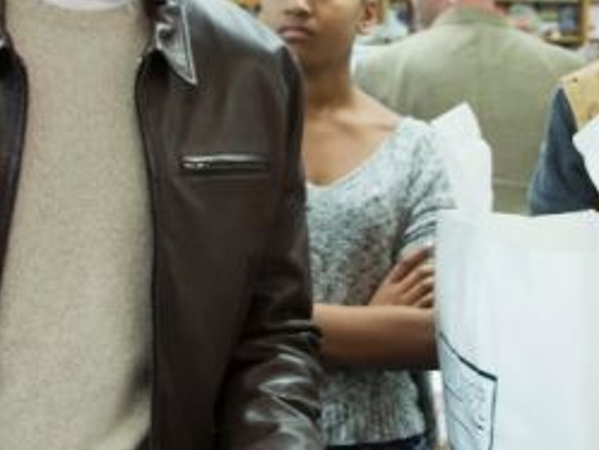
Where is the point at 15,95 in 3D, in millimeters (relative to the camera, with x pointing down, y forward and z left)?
(-134, 1519, 293)

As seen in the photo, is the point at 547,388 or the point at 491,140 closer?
the point at 547,388

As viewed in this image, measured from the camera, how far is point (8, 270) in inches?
59.7

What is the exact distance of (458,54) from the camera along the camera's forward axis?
386 cm

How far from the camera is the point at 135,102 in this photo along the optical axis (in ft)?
5.18

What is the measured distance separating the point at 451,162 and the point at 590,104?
53cm

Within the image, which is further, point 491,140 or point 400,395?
point 491,140

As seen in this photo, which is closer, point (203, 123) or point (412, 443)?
point (203, 123)

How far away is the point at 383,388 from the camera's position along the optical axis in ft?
7.40

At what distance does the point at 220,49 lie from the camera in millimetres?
1656

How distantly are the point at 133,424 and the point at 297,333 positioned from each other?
22 cm

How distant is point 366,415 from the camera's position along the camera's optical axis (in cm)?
223

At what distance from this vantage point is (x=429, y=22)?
180 inches

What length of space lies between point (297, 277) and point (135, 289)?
0.20 meters

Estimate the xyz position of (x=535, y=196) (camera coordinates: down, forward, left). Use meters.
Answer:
(-0.04, 1.88, -0.30)

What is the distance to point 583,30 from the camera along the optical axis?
1463cm

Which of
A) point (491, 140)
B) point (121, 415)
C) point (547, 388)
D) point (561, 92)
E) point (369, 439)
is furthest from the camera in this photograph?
point (491, 140)

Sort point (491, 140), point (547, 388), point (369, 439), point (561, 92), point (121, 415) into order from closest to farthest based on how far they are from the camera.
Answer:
point (547, 388), point (121, 415), point (561, 92), point (369, 439), point (491, 140)

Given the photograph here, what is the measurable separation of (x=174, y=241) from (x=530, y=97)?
8.11 ft

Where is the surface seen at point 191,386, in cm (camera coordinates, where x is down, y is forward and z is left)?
(17, 157, 11)

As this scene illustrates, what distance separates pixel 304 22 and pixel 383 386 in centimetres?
67

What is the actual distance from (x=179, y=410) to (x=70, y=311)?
155mm

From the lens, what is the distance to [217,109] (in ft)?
5.27
